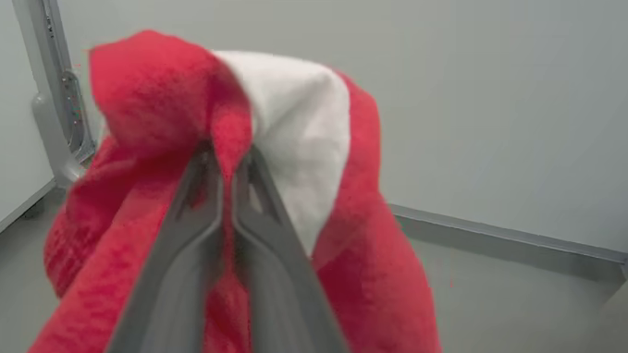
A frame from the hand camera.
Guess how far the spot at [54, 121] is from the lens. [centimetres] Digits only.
70.1
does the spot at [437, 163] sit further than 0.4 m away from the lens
Yes.
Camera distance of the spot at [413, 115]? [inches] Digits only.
27.0
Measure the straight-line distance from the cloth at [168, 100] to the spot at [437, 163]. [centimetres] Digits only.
65.9
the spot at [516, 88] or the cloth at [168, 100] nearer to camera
cloth at [168, 100]
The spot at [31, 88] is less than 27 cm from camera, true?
No.
